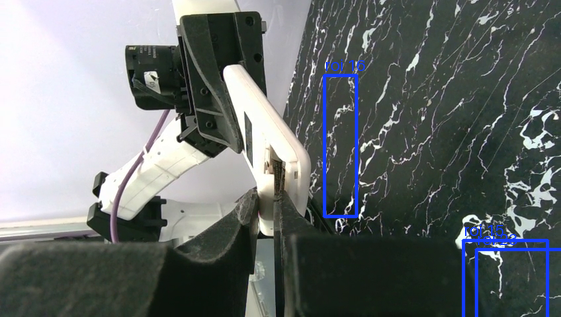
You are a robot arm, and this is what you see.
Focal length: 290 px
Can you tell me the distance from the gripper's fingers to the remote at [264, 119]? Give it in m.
0.042 meters.
